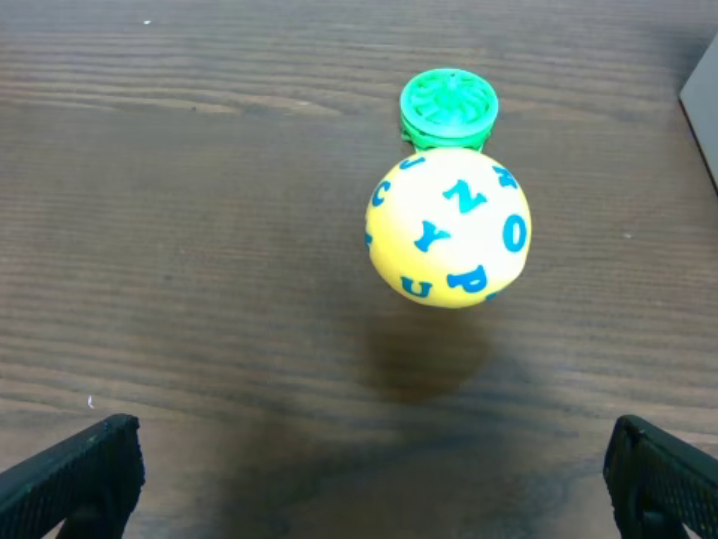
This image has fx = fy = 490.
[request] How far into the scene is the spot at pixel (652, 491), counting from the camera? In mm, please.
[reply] 79 millimetres
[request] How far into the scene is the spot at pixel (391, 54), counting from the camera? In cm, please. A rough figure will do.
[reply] 32 centimetres
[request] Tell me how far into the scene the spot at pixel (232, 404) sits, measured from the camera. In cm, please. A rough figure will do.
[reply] 20 centimetres
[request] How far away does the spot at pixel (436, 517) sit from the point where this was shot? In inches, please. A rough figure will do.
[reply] 7 inches
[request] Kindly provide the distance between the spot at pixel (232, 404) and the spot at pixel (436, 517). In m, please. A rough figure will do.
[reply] 0.09 metres
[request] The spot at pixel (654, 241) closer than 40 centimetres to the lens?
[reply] yes
